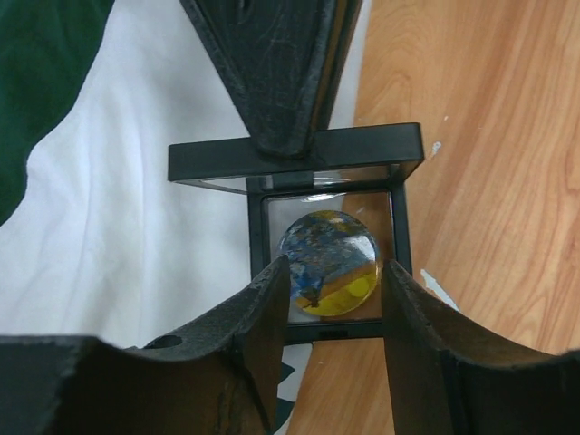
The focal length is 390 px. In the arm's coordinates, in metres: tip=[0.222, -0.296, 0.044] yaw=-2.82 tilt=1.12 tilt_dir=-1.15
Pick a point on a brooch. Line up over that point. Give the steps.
Brooch: at (329, 254)
Spot straight below the gripper: (337, 267)
Gap right in the picture ≈ -0.003 m
Gap up in the picture ≈ 0.005 m
Picture right, in the arm's axes = (cos(yaw), sin(yaw)) = (cos(-2.82), sin(-2.82)) = (-0.949, -0.316)
Picture up, in the arm's axes = (-sin(yaw), cos(yaw)) = (0.316, -0.949)
Move = gap right × picture right + gap up × picture up = -0.003 × (-0.949, -0.316) + 0.005 × (0.316, -0.949) = (0.004, -0.004) m
Target = tip + move = (0.222, -0.296) + (0.004, -0.004) = (0.226, -0.300) m
Length of the move = √(0.004² + (-0.004)²) = 0.006 m
Lined up already (within 0.02 m)? 0.006 < 0.02, so yes
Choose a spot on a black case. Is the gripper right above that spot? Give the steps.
Black case: at (297, 152)
Spot straight below the gripper: (337, 267)
Gap right in the picture ≈ 0.002 m
Gap up in the picture ≈ 0.022 m
Picture right, in the arm's axes = (cos(yaw), sin(yaw)) = (cos(-2.82), sin(-2.82)) = (-0.949, -0.316)
Picture up, in the arm's axes = (-sin(yaw), cos(yaw)) = (0.316, -0.949)
Move = gap right × picture right + gap up × picture up = 0.002 × (-0.949, -0.316) + 0.022 × (0.316, -0.949) = (0.005, -0.022) m
Target = tip + move = (0.222, -0.296) + (0.005, -0.022) = (0.227, -0.318) m
Length of the move = √(0.005² + (-0.022)²) = 0.023 m
Lined up (within 0.02 m)? 0.023 ≥ 0.02, so no
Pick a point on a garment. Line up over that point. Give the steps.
Garment: at (130, 208)
Spot straight below the gripper: (337, 267)
Gap right in the picture ≈ -0.105 m
Gap up in the picture ≈ 0.031 m
Picture right, in the arm's axes = (cos(yaw), sin(yaw)) = (cos(-2.82), sin(-2.82)) = (-0.949, -0.316)
Picture up, in the arm's axes = (-sin(yaw), cos(yaw)) = (0.316, -0.949)
Move = gap right × picture right + gap up × picture up = -0.105 × (-0.949, -0.316) + 0.031 × (0.316, -0.949) = (0.109, 0.004) m
Target = tip + move = (0.222, -0.296) + (0.109, 0.004) = (0.331, -0.292) m
Length of the move = √(0.109² + 0.004²) = 0.109 m
Lined up already (within 0.02 m)? 0.109 ≥ 0.02, so no
